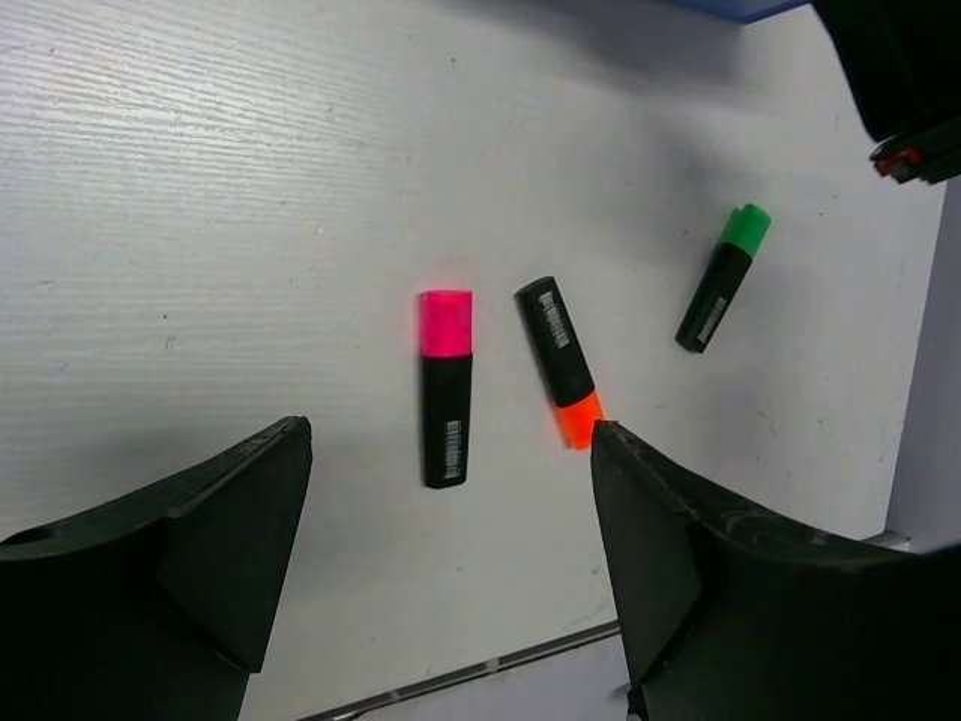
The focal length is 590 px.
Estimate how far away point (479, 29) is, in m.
0.291
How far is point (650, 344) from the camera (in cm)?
38.8
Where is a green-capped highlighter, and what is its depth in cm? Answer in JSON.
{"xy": [721, 278], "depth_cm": 39.1}
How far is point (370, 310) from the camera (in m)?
0.290
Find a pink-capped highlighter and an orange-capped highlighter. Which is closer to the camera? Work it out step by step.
Pink-capped highlighter: at (446, 388), depth ≈ 30.2 cm
Orange-capped highlighter: at (559, 361), depth ≈ 33.5 cm
Depths: 30.2 < 33.5
Closer to the camera: pink-capped highlighter
